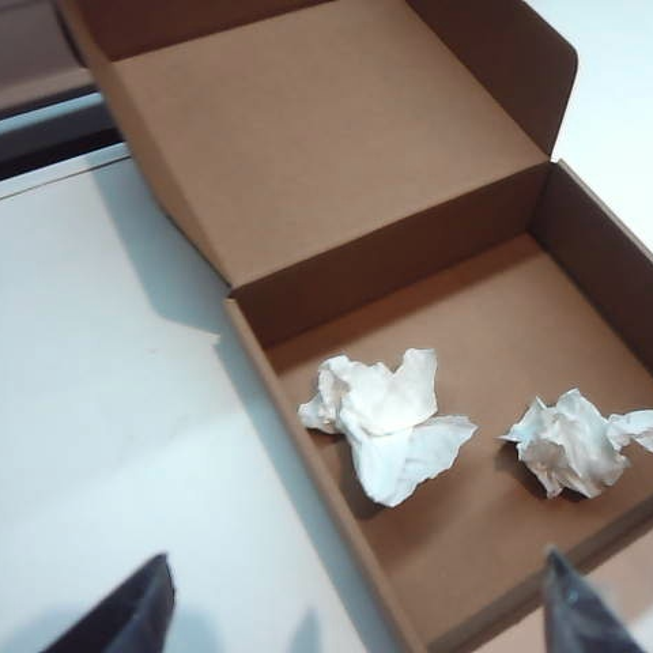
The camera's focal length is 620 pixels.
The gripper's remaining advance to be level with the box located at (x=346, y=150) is 11.2in.
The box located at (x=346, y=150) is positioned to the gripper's left.
